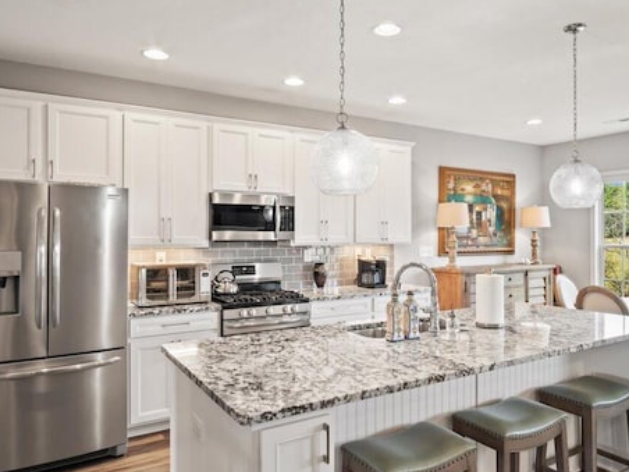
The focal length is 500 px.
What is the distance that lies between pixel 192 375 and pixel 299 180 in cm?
282

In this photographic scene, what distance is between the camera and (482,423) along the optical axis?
211 cm

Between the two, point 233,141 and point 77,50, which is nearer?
point 77,50

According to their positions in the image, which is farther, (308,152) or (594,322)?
(308,152)

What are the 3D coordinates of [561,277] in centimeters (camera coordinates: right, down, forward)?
(267, 45, 525)

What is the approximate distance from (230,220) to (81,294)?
51.7 inches

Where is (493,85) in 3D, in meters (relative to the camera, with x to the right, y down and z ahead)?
(1.48, -1.24, 4.05)

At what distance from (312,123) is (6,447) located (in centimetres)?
349

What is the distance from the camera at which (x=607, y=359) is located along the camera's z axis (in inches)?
112

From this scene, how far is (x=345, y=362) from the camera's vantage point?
203 centimetres

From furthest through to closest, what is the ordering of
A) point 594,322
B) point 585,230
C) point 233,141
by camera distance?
point 585,230 > point 233,141 > point 594,322

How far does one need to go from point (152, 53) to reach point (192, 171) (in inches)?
37.4

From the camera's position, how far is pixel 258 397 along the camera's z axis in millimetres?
1626

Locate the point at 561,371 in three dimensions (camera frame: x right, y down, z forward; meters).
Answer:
(1.41, 0.77, 2.77)

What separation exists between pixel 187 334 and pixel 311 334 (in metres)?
1.53

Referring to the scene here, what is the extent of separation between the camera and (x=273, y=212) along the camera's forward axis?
4.36m

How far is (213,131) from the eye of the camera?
4120 mm

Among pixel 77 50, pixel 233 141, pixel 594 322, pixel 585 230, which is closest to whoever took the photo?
pixel 594 322

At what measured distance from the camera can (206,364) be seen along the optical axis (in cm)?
204

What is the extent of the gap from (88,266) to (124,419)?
105 centimetres

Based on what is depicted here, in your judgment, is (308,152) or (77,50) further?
(308,152)

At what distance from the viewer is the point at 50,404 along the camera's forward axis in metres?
3.14

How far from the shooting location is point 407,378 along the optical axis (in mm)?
1793
